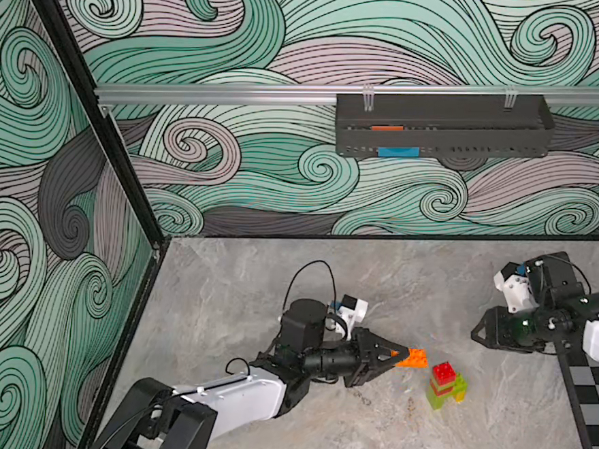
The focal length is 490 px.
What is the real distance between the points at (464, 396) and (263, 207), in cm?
66.6
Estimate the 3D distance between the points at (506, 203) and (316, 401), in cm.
65.4
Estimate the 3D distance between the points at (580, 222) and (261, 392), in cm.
96.2
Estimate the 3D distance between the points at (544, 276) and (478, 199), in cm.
51.7
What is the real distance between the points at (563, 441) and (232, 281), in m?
0.78
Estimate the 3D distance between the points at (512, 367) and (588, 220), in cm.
48.0
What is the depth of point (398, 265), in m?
1.18
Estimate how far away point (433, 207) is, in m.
1.22
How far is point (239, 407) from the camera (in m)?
0.57
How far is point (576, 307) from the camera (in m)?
0.64
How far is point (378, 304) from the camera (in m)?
1.11
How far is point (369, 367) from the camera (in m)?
0.78
